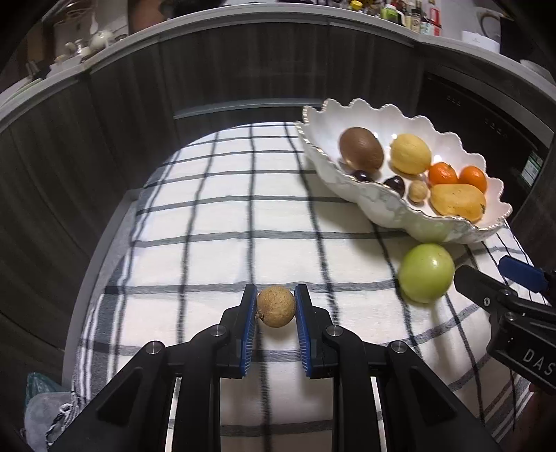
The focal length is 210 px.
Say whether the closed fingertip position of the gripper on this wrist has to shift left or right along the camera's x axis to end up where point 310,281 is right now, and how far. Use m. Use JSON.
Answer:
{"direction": "right", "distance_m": 0.027}

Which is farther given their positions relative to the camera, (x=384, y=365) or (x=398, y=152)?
(x=398, y=152)

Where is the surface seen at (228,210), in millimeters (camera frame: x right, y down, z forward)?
(-48, -27, 214)

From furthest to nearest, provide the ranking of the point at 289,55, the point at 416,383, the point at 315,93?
the point at 315,93
the point at 289,55
the point at 416,383

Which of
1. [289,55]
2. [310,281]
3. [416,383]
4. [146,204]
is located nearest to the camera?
[416,383]

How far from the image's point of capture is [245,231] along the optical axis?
0.195 meters

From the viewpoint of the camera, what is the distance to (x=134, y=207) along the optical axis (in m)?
0.945

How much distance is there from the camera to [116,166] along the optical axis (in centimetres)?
78.9

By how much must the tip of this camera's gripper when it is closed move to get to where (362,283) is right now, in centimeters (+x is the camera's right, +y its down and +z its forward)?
(7.0, 0.3, 2.9)

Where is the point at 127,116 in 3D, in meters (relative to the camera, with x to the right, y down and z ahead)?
(-0.613, -0.495, 0.619)

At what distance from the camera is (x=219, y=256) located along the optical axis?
0.579 ft

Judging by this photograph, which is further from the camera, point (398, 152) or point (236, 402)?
point (398, 152)

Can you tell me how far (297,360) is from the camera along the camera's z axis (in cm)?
12.2

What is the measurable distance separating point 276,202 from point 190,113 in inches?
27.97

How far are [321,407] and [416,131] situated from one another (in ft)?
1.289

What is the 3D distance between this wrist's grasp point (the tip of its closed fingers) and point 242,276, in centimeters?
4.3

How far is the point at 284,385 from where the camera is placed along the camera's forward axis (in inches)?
4.36

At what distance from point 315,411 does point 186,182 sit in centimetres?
27.1

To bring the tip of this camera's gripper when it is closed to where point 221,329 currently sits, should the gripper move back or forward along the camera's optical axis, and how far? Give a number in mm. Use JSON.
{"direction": "back", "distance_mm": 53}

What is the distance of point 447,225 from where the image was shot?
11.6cm

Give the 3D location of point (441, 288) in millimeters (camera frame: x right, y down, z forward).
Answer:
(122, 38, 120)

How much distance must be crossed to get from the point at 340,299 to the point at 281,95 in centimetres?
76.1

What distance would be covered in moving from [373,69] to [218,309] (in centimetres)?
88.9

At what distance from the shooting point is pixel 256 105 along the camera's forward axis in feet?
2.227

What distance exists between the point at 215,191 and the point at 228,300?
13.3 cm

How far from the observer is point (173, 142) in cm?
76.2

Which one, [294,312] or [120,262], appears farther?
[120,262]
